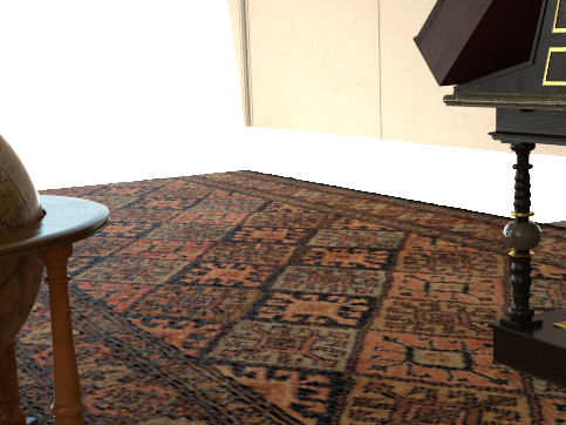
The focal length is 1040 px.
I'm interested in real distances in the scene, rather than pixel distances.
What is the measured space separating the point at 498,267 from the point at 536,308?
107cm

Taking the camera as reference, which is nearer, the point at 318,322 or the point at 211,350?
the point at 211,350

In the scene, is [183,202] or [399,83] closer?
[183,202]

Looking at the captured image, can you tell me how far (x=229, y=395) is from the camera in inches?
167

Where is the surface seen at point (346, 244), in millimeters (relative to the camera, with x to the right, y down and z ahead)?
(451, 232, 7448)

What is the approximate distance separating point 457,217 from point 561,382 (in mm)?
4297

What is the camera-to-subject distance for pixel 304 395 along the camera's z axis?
4204mm

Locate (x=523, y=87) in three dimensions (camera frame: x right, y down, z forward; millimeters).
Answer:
(922, -477, 4069)

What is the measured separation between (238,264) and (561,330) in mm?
2913

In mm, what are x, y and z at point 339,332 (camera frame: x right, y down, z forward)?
(279, 596, 5142)

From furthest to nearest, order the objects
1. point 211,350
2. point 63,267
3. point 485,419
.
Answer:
point 211,350 → point 485,419 → point 63,267

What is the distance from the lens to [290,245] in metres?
7.50

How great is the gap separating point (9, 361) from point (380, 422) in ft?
4.56

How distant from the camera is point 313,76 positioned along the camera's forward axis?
17.9 meters

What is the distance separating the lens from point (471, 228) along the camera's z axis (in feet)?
26.0

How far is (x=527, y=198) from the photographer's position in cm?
440

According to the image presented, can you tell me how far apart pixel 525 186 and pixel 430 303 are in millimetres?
1419

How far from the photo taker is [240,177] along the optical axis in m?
11.8

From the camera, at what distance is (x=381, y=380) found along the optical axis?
4361 mm

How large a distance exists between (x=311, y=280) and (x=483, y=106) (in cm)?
234

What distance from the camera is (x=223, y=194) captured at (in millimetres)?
10450

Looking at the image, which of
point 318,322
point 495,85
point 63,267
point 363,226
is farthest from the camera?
point 363,226

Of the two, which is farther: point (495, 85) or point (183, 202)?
point (183, 202)
